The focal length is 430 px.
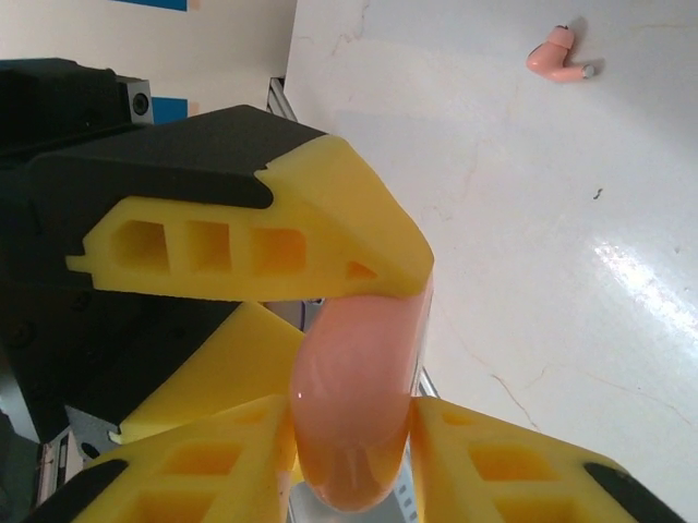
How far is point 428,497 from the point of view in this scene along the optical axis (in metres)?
0.074

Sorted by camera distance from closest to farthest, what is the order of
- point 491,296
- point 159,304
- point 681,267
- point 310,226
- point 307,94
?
point 310,226
point 159,304
point 681,267
point 491,296
point 307,94

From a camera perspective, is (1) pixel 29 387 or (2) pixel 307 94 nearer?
(1) pixel 29 387

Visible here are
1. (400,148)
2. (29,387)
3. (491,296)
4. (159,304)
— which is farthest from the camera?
(400,148)

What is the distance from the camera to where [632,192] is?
7.04 inches

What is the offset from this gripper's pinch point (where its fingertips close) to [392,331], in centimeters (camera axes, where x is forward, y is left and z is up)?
(-1.8, -0.7, 2.1)

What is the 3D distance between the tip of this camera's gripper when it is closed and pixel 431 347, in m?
0.241

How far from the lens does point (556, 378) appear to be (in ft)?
0.723

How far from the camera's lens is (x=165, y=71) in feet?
1.979

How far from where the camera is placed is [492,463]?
0.071 meters

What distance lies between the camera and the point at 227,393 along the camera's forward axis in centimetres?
10.7

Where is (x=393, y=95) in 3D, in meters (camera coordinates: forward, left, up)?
(0.347, -0.038, 0.135)

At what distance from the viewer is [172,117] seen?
0.654 m

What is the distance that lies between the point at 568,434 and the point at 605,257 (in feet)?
0.305

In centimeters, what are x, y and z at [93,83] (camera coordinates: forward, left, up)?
(9.5, 5.7, 4.0)

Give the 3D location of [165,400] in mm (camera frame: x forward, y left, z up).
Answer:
(103, 44, -34)

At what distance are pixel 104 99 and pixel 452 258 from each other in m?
0.235

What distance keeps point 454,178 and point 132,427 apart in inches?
9.54

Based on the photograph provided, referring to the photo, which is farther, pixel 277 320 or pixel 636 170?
pixel 636 170

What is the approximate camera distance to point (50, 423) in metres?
0.103

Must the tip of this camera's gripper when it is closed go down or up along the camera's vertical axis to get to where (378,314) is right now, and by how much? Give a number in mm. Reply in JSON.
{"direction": "up", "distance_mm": 24}

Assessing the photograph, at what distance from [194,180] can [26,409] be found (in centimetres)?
7.4

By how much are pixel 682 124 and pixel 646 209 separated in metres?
0.034

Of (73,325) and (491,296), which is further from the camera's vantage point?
(491,296)

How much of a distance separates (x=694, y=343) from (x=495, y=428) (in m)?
0.139

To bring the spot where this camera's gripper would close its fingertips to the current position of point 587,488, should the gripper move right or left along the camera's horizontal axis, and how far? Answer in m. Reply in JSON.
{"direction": "right", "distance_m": 0.031}

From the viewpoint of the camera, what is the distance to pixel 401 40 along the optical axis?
1.081 ft
